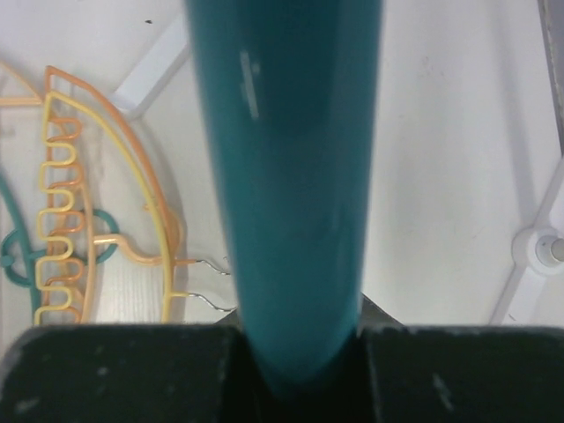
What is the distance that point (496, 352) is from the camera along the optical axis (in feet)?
0.103

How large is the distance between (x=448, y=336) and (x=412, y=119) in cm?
46.2

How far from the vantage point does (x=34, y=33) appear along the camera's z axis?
0.446 meters

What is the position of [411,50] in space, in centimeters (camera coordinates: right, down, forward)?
(16.3, -20.2, 46.6)

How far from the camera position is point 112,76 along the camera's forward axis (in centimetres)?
44.4

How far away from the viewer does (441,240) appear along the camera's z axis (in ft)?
1.429

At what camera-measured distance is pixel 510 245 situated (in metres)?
0.439

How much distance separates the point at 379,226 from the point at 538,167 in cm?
22.2

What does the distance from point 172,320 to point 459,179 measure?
0.367 meters

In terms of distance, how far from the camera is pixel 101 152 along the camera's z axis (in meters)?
0.432

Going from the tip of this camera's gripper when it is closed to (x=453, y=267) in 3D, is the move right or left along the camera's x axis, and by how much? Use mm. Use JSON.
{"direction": "right", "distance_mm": 191}

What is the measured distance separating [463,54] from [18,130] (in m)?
0.530

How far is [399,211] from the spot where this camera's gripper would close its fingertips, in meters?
0.316

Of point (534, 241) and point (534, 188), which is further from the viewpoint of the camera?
point (534, 188)

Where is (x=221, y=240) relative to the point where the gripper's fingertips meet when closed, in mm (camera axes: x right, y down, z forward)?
(-76, 14, 277)

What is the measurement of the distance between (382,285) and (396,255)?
0.039 m

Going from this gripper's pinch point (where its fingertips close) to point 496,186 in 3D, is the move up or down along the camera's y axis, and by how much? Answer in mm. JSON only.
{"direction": "up", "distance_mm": 48}

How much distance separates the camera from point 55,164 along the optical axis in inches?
15.93

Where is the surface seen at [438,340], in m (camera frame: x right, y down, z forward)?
(0.014, 0.011, 0.032)

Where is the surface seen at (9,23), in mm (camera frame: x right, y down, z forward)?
(-301, -209, 446)

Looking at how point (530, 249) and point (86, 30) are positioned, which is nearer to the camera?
point (530, 249)

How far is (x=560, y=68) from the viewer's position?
0.484 metres

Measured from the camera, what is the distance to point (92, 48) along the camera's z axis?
44.7 centimetres

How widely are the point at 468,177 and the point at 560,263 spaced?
140mm

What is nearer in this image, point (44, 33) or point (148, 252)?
point (148, 252)
